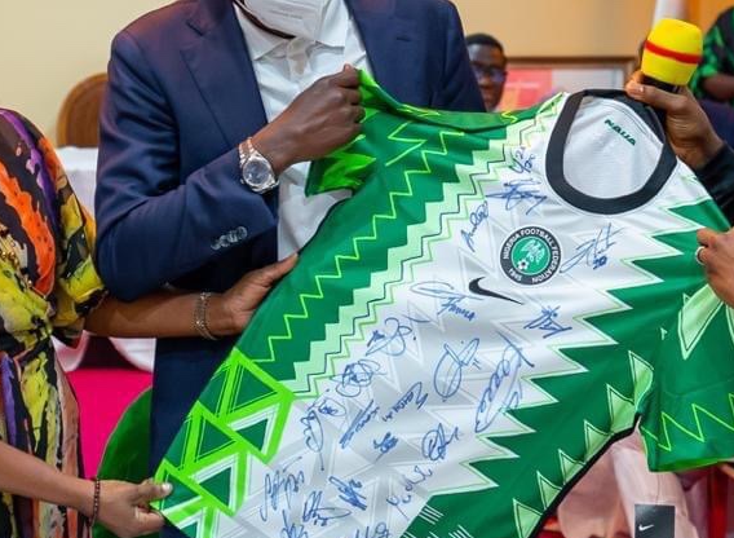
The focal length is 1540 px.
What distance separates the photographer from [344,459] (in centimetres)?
224

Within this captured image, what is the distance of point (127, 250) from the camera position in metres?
2.24

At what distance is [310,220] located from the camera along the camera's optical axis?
92.0 inches

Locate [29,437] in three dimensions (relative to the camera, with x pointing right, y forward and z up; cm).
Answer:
(-50, 230, -25)

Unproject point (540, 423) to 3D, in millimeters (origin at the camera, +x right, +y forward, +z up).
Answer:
(250, 2229, -222)

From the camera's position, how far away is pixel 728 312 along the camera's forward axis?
7.07ft

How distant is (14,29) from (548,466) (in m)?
5.90

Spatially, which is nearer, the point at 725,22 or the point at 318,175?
the point at 318,175

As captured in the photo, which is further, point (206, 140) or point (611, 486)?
point (611, 486)

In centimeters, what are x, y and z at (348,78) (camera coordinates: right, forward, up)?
(-3, 218, 27)

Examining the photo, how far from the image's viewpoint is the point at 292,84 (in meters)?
2.34

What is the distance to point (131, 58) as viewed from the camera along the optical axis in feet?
7.57

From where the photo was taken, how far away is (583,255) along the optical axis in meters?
2.22

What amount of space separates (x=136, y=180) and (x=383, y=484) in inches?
22.5

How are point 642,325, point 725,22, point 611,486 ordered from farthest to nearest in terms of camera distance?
point 725,22 → point 611,486 → point 642,325

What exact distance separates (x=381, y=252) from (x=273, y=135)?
0.25m

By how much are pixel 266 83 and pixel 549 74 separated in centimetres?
538

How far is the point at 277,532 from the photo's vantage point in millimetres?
2222

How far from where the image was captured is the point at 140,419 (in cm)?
255

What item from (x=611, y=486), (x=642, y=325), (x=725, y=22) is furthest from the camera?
(x=725, y=22)

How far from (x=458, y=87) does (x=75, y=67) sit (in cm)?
545

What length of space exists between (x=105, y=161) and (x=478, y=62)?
3.57 metres

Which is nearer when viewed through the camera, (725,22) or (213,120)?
(213,120)
